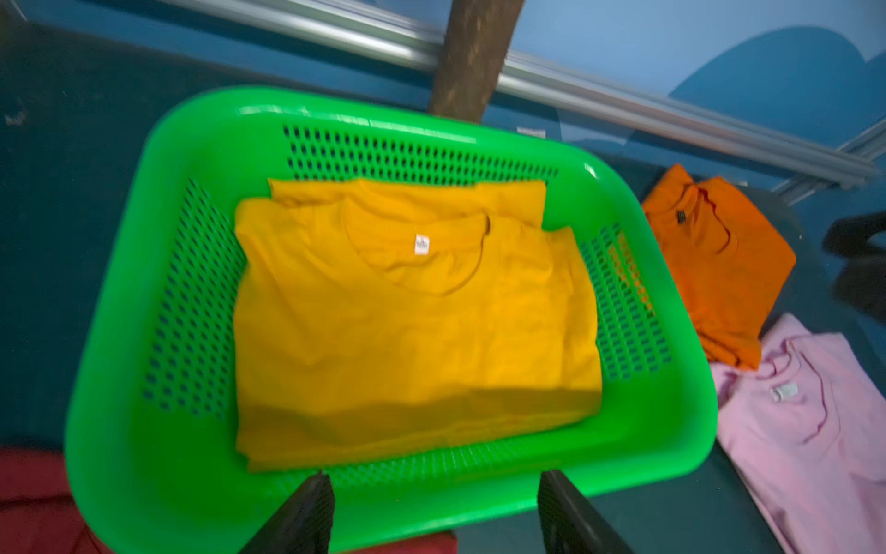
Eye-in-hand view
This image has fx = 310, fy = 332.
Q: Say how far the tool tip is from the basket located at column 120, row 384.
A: 14.0 cm
